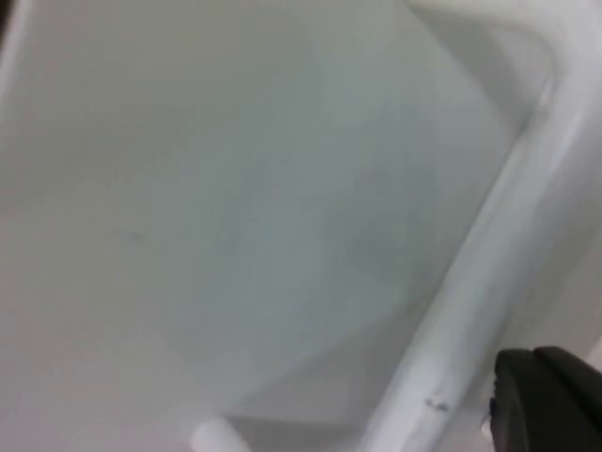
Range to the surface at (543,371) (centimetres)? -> about 10.7 centimetres
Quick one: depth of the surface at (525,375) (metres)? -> about 0.106 metres
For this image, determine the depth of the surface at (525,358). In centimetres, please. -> about 11.4 centimetres
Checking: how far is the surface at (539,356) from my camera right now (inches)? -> about 4.5 inches
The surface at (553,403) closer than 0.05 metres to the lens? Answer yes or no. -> no
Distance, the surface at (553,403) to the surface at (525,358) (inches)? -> about 0.8 inches
